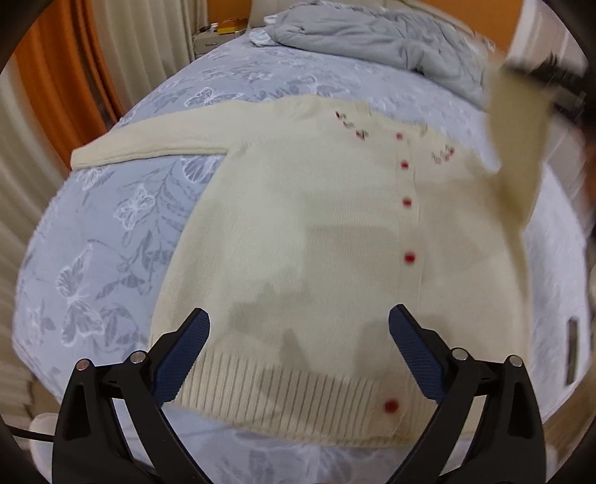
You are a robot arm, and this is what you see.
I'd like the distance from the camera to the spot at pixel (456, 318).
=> 207 mm.
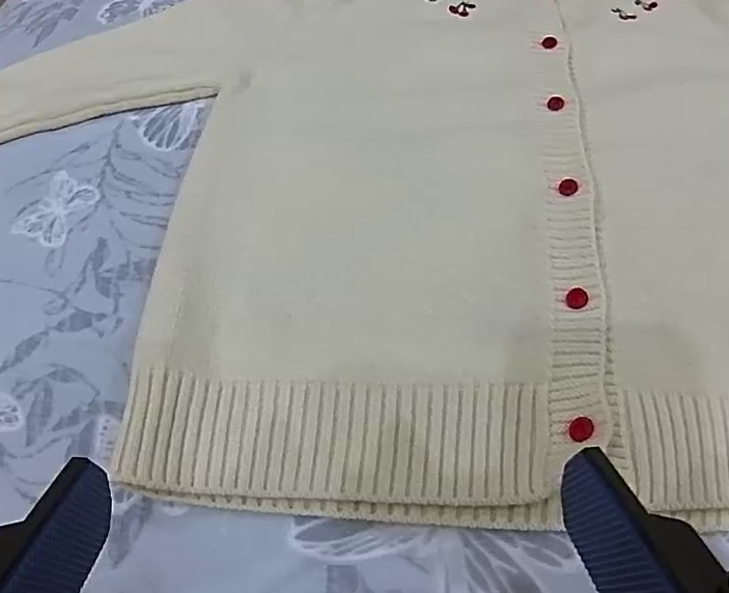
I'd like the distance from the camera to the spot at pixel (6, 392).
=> 333 mm.
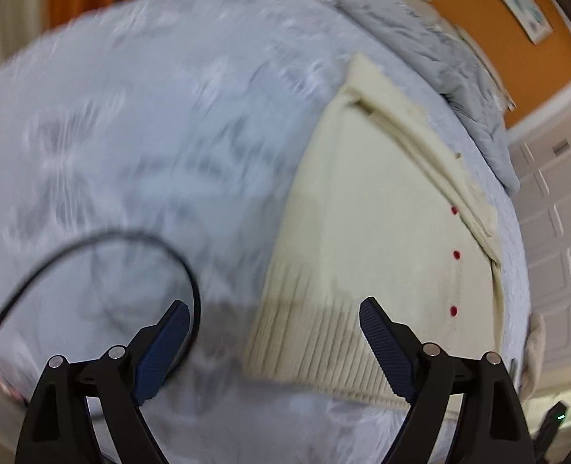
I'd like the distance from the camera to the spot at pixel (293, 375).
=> 127 mm.
